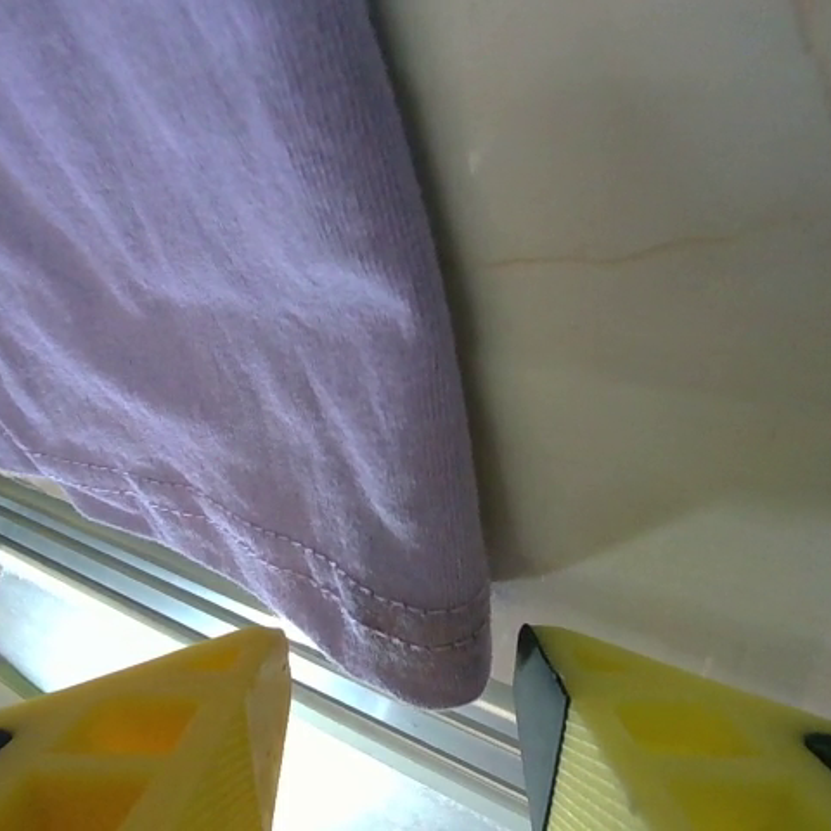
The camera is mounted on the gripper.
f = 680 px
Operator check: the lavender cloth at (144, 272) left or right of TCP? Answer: Left
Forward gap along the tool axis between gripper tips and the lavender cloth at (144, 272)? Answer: ~1.9 cm
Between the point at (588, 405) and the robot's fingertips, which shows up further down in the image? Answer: The robot's fingertips
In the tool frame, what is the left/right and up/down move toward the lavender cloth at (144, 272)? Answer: Left by 3.5 cm and up by 4.9 cm
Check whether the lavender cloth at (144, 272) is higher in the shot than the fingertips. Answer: Yes
